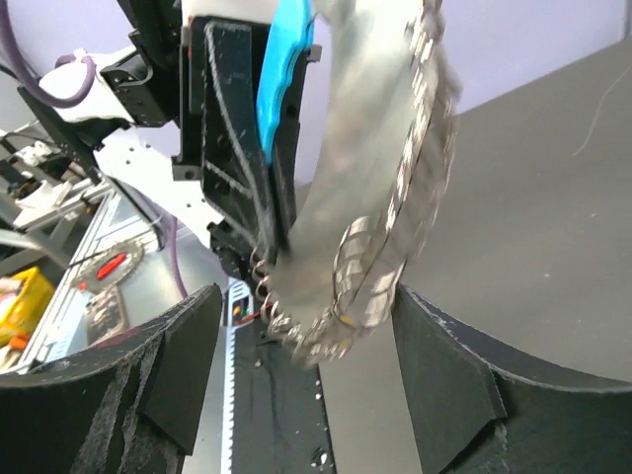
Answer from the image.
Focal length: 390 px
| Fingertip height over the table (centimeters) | 29 |
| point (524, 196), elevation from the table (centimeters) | 0 |
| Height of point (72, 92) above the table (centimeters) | 35 |
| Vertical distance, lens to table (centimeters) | 40 |
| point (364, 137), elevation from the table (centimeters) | 33 |
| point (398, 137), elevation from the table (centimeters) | 33 |
